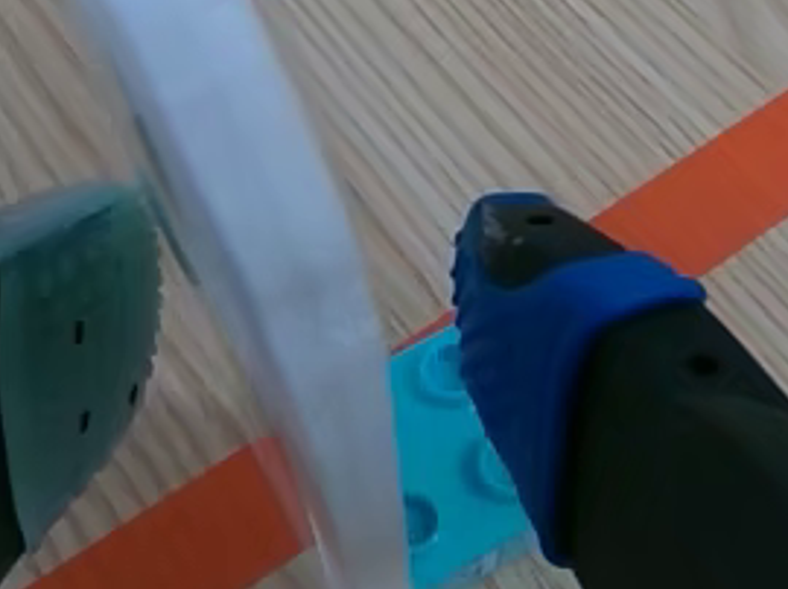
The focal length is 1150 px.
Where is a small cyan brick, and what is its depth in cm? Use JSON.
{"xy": [450, 511], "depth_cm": 17.6}
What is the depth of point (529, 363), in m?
0.100
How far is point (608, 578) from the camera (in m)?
0.096
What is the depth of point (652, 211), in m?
0.202
